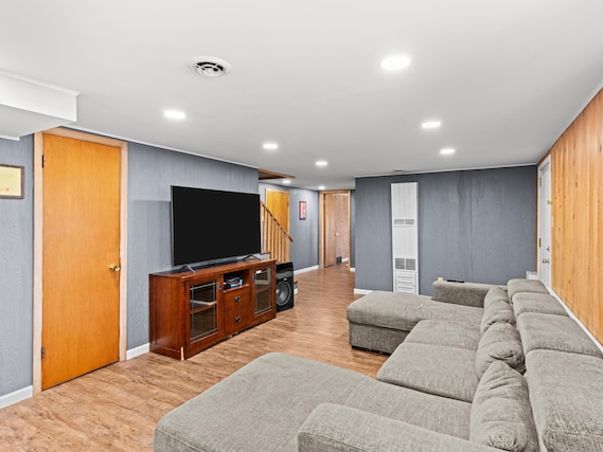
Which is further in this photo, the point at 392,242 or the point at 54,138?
the point at 392,242

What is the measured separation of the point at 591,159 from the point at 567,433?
1.93 meters

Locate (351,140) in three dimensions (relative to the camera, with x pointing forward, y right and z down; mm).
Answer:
(3565, 513, -880)

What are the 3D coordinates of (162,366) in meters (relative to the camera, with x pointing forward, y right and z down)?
(3.42, -1.35, 1.37)

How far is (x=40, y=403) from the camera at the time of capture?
2779 millimetres

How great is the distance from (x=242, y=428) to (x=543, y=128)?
3393 millimetres

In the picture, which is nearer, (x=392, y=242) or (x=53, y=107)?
(x=53, y=107)

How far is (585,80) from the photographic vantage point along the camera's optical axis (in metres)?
2.03

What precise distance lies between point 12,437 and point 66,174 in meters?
2.03

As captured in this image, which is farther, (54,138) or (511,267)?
(511,267)

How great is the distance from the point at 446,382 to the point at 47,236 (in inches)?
129

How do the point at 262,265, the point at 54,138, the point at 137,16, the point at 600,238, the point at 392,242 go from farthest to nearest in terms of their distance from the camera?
the point at 392,242, the point at 262,265, the point at 54,138, the point at 600,238, the point at 137,16

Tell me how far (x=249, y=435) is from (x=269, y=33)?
5.79 ft

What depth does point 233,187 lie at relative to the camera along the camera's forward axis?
5.03 meters

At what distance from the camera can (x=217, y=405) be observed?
1765 millimetres

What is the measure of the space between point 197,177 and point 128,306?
1713mm

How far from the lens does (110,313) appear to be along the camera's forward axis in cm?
350

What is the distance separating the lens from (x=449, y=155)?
439 centimetres

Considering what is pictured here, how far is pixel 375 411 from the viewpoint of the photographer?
172cm

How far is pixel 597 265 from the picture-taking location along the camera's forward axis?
6.71 feet

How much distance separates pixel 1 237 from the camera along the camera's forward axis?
2.76m

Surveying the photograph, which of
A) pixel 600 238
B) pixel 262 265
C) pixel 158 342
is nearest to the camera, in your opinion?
pixel 600 238

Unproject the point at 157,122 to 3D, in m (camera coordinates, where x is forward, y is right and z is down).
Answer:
(2.97, -1.22, -0.88)
